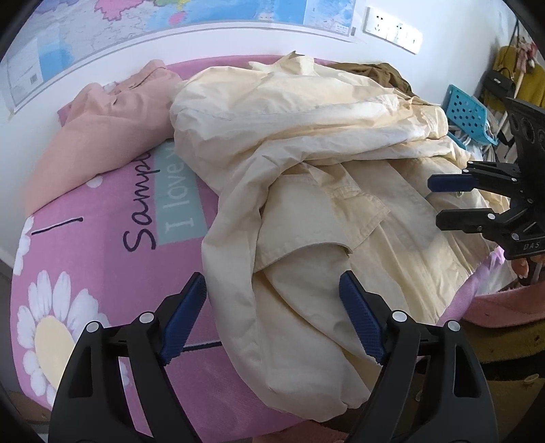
Q: camera to the point at (145,300) distance pls
Tell me briefly.
A: I'd estimate 0.139 m.
Q: camera to the point at (173,370) distance pls
Tell me briefly.
A: I'd estimate 0.111 m.
Q: camera to the point at (103,280) distance pls
Tell me briefly.
A: I'd estimate 0.139 m.
Q: camera to the point at (295,254) distance pls
Tell me briefly.
A: I'd estimate 0.119 m.
